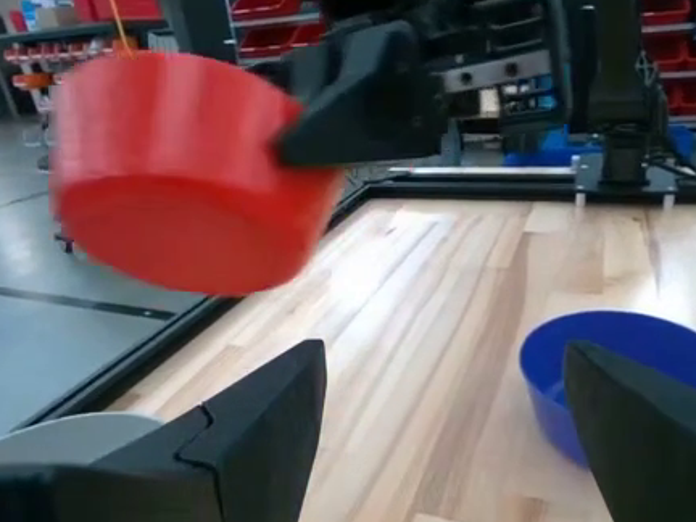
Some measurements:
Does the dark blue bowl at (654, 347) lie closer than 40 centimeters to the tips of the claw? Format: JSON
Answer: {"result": true}
